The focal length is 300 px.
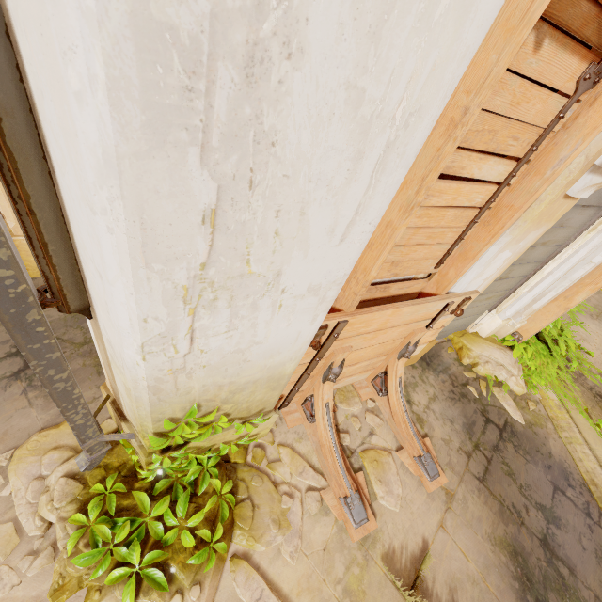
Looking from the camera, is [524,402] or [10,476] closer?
[10,476]

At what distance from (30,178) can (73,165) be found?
329 mm

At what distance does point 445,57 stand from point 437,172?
800 mm

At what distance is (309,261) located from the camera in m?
1.29

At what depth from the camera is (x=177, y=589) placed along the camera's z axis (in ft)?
6.95

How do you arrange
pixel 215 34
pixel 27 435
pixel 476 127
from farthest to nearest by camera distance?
pixel 27 435 → pixel 476 127 → pixel 215 34

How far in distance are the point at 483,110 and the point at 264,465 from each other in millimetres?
3228

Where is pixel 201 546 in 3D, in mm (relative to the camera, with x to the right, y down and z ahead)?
(-749, 1856, 2271)

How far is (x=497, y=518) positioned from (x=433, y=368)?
1.83 metres

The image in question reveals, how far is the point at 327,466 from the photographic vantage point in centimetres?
303

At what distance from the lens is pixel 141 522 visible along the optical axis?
226 cm

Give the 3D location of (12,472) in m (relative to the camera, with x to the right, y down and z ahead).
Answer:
(-2.23, 1.33, 2.33)

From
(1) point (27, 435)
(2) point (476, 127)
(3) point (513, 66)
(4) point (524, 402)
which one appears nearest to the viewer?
(3) point (513, 66)

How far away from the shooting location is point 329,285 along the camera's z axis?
1.50 meters

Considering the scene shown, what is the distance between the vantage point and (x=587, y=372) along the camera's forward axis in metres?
6.52

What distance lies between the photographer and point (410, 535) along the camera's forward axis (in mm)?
2908

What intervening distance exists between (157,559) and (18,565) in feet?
3.03

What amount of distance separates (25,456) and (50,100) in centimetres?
290

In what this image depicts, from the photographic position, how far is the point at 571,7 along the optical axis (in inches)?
54.3

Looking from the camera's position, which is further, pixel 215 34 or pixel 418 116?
pixel 418 116

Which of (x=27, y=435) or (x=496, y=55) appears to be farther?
(x=27, y=435)

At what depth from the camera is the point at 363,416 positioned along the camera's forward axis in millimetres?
3607

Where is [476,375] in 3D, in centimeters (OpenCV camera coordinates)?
(271, 115, 464)
